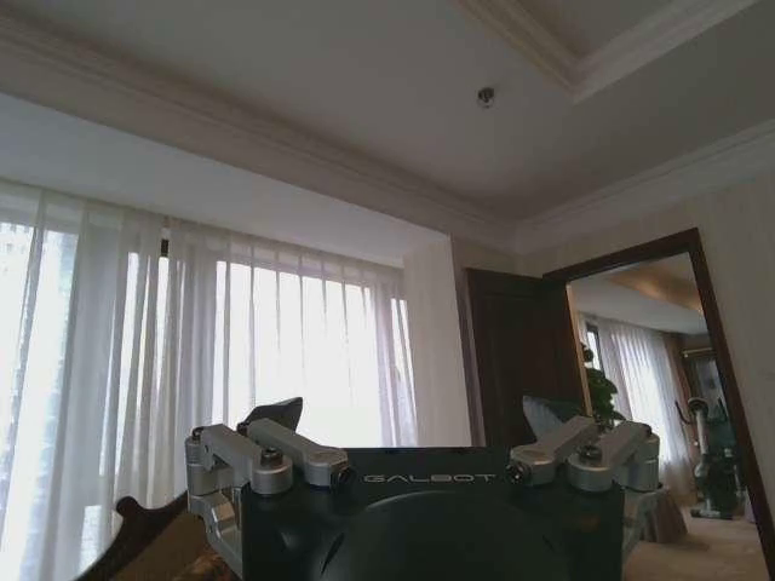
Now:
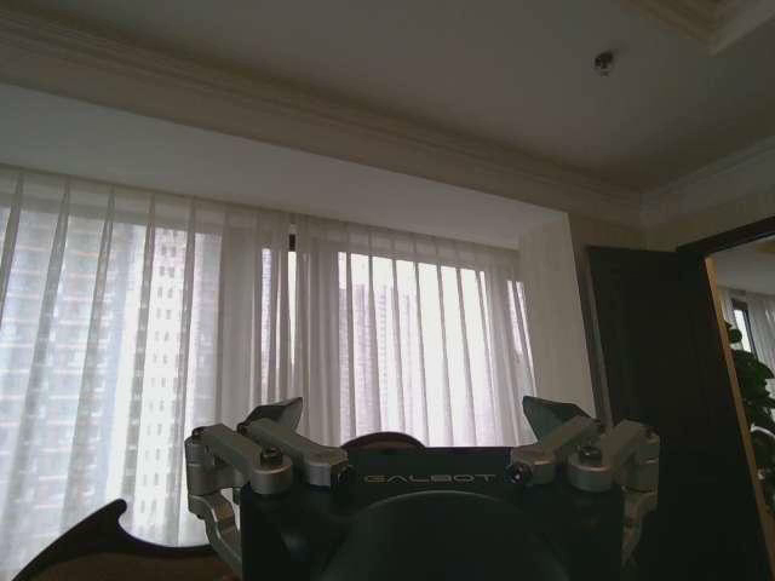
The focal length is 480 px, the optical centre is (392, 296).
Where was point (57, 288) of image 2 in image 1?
out of view
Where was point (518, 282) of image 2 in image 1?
[402, 300]
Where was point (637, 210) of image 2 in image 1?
[511, 237]
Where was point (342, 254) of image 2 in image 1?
[221, 263]
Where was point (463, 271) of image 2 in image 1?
[348, 287]
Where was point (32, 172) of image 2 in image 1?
out of view
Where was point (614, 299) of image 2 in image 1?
[489, 319]
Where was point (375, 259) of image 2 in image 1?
[258, 270]
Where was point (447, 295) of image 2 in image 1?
[331, 311]
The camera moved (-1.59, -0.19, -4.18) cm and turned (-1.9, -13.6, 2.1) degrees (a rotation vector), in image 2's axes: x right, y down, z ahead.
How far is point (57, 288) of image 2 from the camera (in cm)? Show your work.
Same point in image 1: out of view, so can't triangulate
Depth ≈ 218.5 cm
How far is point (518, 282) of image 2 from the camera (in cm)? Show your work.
Same point in image 1: (402, 300)
Lens distortion: small
Corrected for the turn = (402, 300) rotated by (1.9, 13.6, -2.1) degrees = (519, 281)
Shift in x = 519 − 518 = 1 px, too small to triangulate
Depth ≈ 362.9 cm
